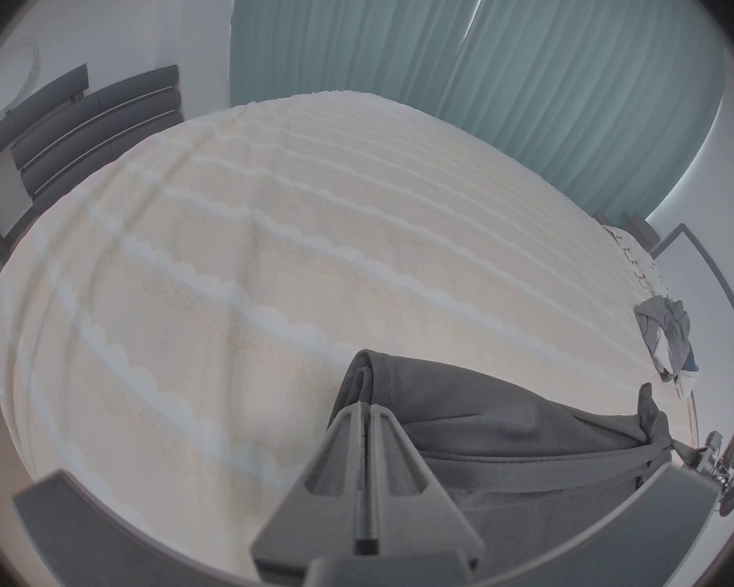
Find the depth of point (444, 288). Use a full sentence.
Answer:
The camera sees point (444, 288) at a depth of 0.191 meters.
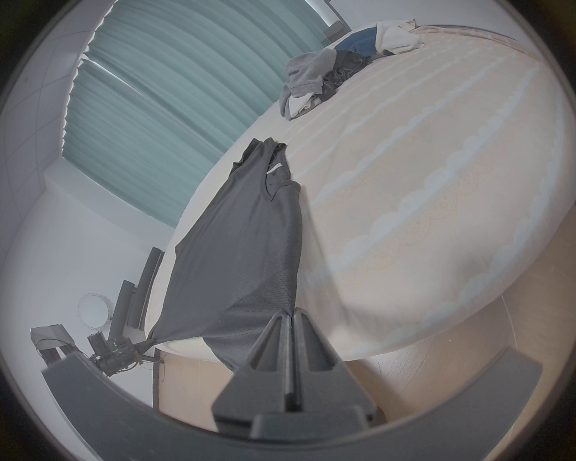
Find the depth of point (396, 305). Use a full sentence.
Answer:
The camera sees point (396, 305) at a depth of 0.084 meters.
